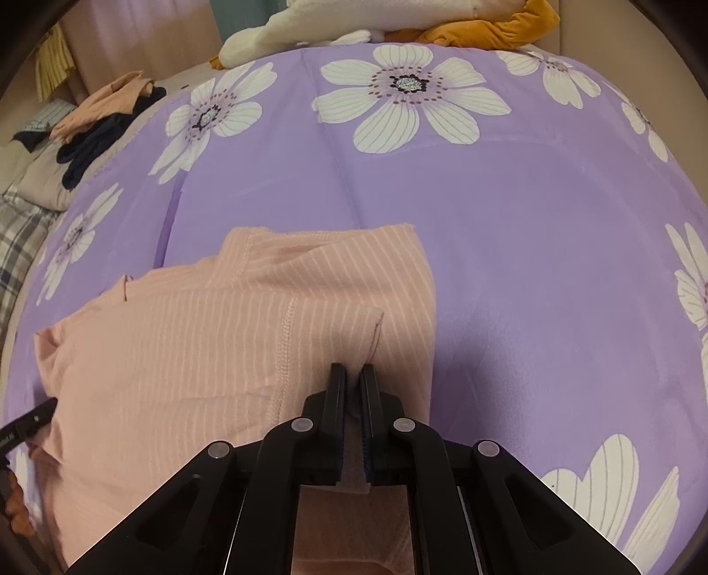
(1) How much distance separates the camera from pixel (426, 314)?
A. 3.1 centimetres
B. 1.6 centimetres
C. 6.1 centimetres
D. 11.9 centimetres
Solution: D.
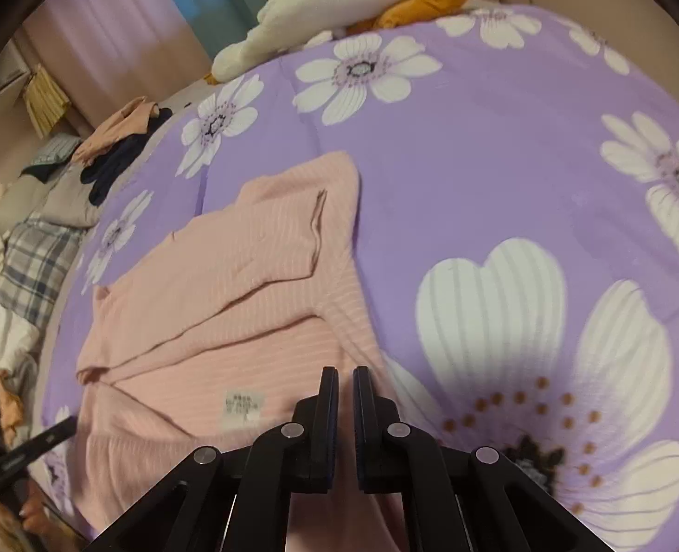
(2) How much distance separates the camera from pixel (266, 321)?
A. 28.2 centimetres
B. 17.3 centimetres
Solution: B.
